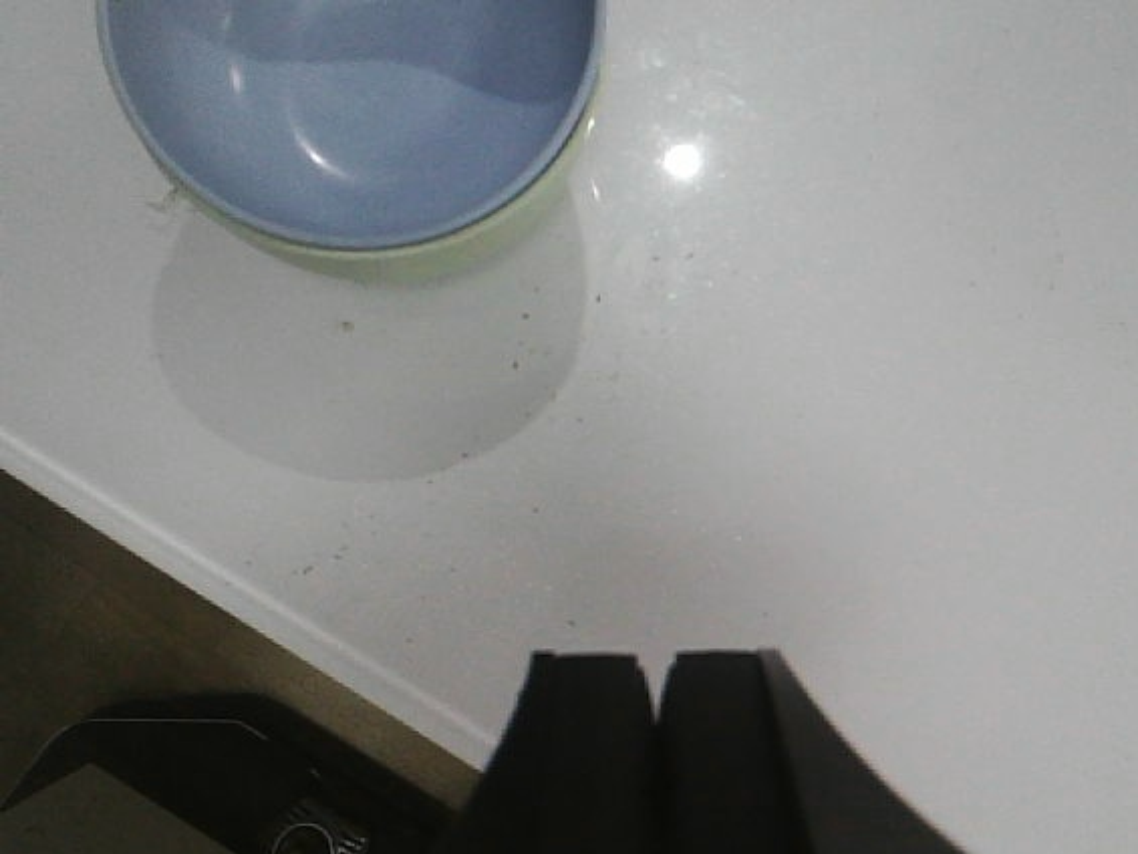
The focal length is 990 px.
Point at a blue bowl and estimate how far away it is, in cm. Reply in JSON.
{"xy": [347, 125], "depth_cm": 32.6}
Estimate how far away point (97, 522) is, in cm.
30.2
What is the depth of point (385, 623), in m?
0.296
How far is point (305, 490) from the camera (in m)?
0.306
